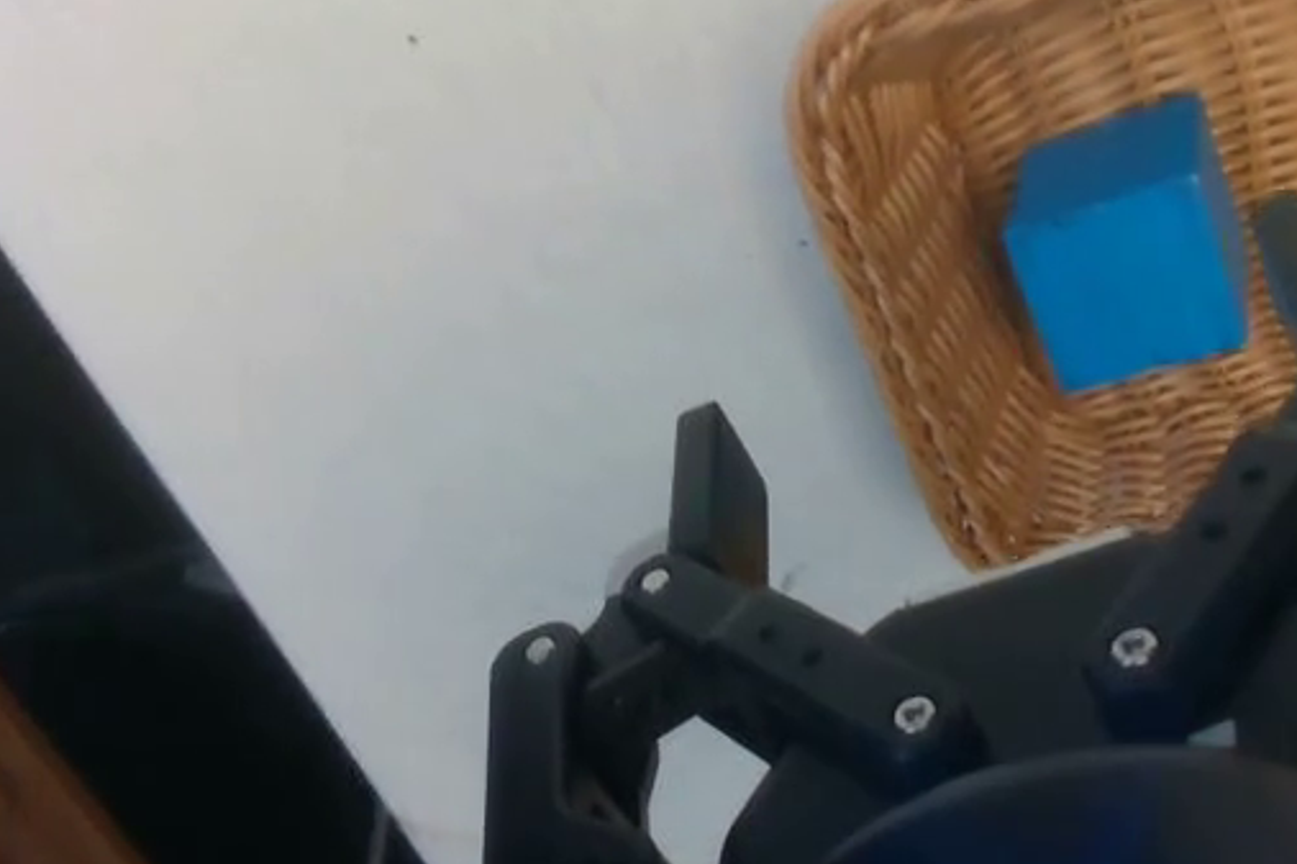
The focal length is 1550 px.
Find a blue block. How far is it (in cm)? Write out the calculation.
Location: (1121, 229)
Endpoints: (1089, 128), (1164, 365)
Size in the image = √((1164 - 1089)² + (365 - 128)²) = 249 px
Actual size ≈ 6.7 cm
Distance from the camera = focal length · actual size / size in the image = 1550 · 6.7 / 249 = 41.7 cm
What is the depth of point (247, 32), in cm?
46.5
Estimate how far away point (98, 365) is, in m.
0.56
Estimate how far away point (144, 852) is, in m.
0.86
